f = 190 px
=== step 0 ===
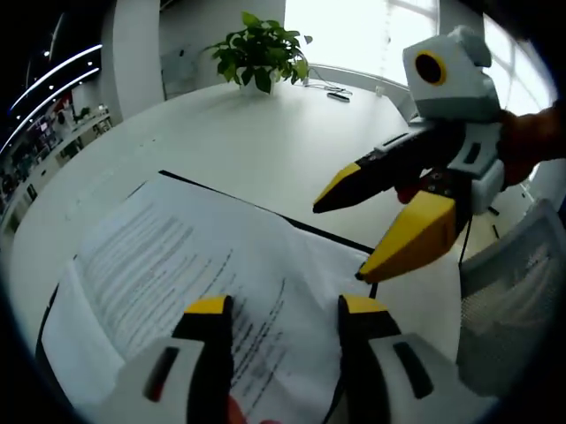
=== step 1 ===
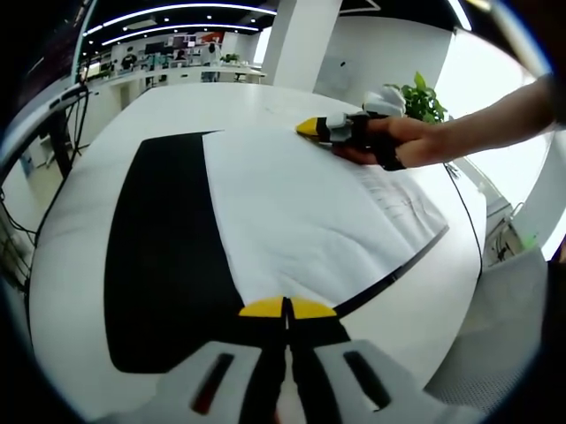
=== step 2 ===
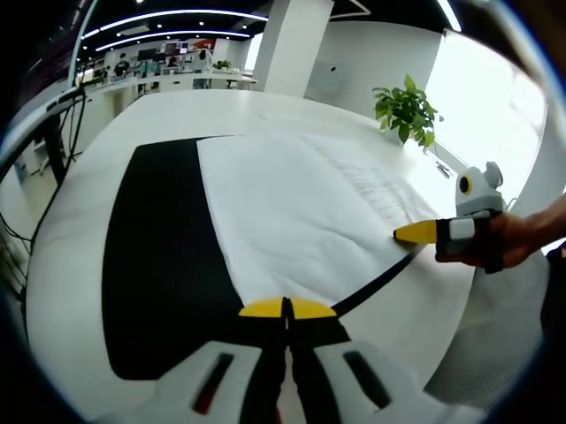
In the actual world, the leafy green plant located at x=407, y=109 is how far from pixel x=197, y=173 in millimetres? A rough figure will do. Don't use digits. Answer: Nine hundred thirty-seven millimetres.
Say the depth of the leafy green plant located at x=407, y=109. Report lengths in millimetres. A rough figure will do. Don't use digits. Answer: Six hundred fifty-three millimetres.
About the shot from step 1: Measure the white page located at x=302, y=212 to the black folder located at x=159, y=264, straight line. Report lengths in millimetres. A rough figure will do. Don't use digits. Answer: One hundred thirty-nine millimetres.
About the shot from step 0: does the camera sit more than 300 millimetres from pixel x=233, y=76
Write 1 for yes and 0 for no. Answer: 1
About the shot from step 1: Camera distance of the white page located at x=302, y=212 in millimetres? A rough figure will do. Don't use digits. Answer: One hundred eighty-six millimetres.
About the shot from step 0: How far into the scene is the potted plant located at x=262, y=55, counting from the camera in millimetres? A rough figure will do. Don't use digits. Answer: Four hundred seventy millimetres.
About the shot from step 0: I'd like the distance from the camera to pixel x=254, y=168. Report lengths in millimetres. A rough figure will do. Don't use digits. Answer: Two hundred forty-nine millimetres.
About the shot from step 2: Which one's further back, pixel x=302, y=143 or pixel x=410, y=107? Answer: Pixel x=410, y=107.
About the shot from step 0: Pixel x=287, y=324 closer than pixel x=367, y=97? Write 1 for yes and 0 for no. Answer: 1
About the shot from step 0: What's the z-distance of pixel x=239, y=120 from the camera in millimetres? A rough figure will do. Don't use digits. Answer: Three hundred ninety-four millimetres.
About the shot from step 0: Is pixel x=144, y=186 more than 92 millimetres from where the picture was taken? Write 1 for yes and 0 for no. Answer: 1
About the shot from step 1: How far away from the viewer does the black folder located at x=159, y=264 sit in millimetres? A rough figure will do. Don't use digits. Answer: One hundred fourteen millimetres.
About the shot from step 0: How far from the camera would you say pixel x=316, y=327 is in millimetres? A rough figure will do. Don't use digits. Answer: One hundred five millimetres.
